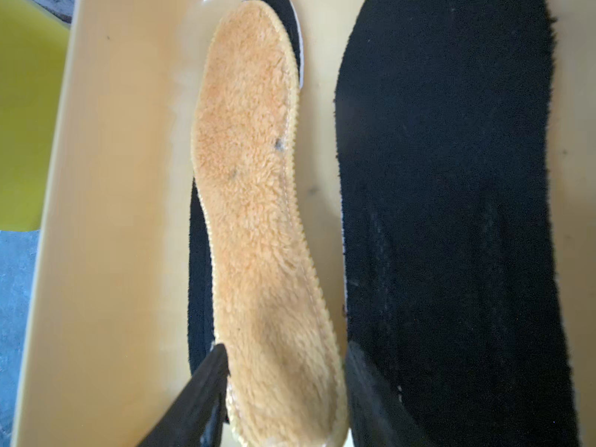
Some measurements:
### What distance separates the orange-yellow insole seen at (251,202) from the camera? Roughly is fine. Reply in plain English. It may not be in the frame, in which case answer 'unknown'.
Around 12 centimeters.

### What distance separates the surface at (555,119) from the camera? Roughly is fine. Reply in plain English.
The camera is 9 centimeters from the surface at (555,119).

